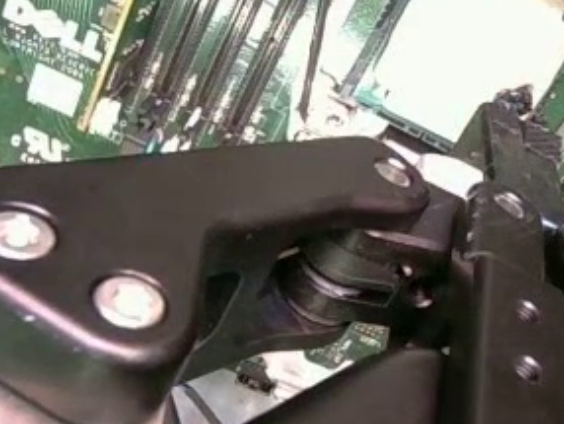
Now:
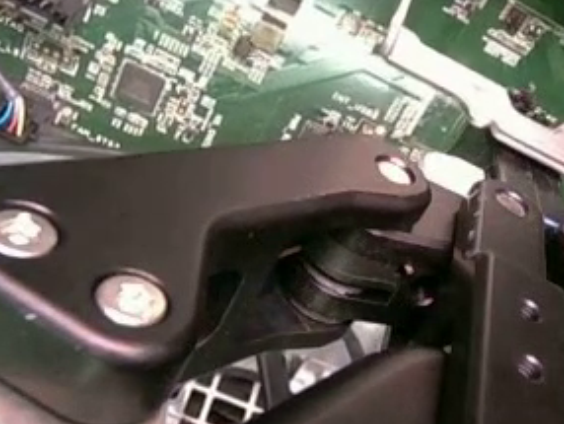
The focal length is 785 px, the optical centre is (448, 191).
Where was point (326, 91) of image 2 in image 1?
hidden
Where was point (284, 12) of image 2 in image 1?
hidden
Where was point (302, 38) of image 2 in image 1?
hidden
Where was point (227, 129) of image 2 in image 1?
hidden
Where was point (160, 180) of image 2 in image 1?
on the gripper
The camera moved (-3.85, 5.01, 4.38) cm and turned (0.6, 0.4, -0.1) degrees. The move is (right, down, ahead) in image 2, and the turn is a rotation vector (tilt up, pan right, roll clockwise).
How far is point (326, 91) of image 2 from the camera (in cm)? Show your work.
Match in image 1: hidden, so can't triangulate
Depth by eye ≈ 20.1 cm
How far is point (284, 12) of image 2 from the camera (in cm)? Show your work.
Match in image 1: hidden, so can't triangulate
Depth by eye ≈ 19.1 cm
